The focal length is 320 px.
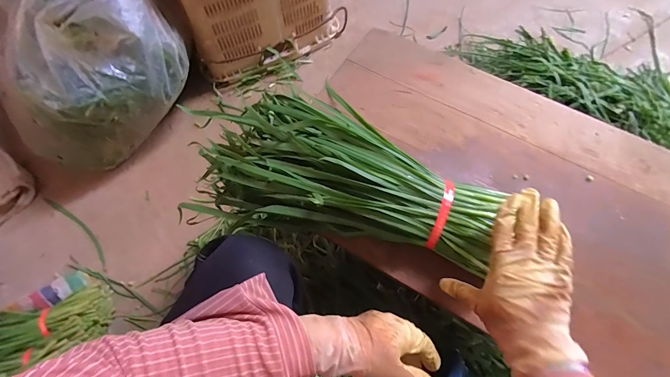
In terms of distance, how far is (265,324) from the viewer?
30.2cm

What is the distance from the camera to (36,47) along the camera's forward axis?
0.715 meters

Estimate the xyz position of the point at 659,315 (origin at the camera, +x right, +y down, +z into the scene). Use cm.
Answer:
(44.2, 17.3, 43.8)

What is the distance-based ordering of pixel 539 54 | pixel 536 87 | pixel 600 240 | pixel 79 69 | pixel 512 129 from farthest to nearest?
pixel 539 54, pixel 536 87, pixel 79 69, pixel 512 129, pixel 600 240

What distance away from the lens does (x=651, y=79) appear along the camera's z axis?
1.010 m

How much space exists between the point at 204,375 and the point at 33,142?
2.975 ft

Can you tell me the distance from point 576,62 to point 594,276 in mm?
650

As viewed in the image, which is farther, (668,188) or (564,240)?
(668,188)

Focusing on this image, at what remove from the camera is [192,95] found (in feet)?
3.332

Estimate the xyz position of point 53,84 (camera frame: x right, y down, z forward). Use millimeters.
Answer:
(-640, -235, 726)

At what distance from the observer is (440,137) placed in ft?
1.782

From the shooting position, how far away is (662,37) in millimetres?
1083

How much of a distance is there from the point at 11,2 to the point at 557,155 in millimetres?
1130

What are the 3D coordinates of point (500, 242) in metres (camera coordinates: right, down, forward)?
(0.179, 0.058, 0.347)

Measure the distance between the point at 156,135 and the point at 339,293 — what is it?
29.40 inches

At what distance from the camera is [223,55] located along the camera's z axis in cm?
95.6

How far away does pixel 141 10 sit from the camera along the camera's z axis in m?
0.743

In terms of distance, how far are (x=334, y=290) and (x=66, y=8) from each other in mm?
848

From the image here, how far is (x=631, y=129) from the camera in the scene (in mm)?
705

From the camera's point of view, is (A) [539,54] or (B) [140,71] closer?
(B) [140,71]

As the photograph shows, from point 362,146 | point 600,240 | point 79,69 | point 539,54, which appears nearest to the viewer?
point 362,146

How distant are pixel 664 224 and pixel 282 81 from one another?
971mm

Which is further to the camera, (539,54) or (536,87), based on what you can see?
(539,54)
